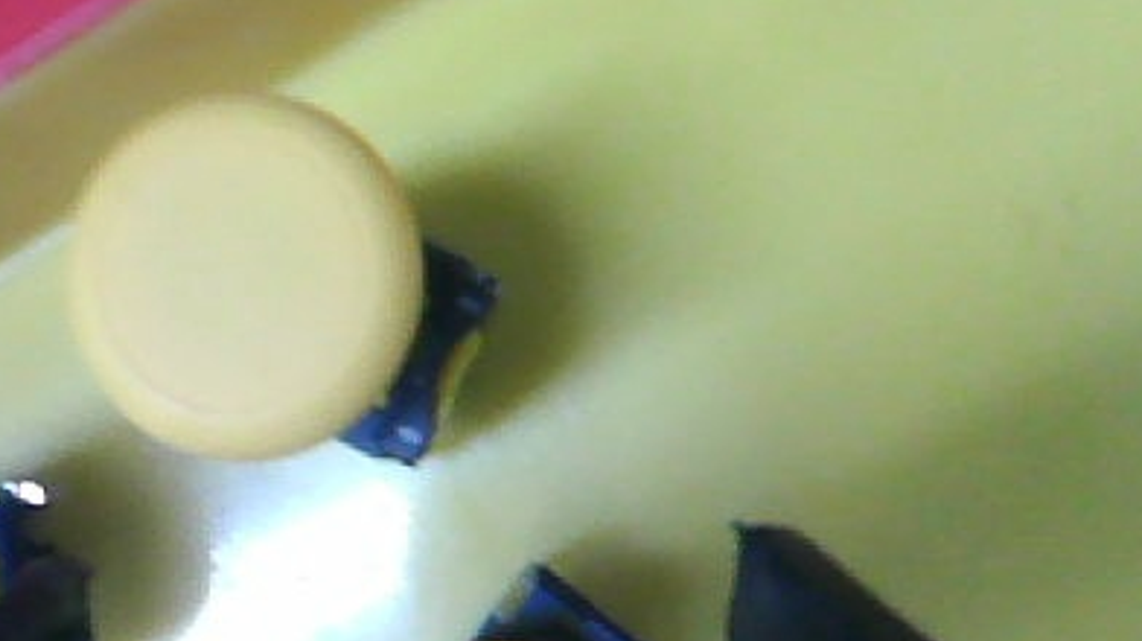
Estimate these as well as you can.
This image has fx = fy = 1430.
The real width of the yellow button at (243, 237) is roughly 0.037 m.
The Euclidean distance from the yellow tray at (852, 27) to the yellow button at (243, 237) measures 0.114 m.
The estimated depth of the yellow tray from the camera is 0.217 m.
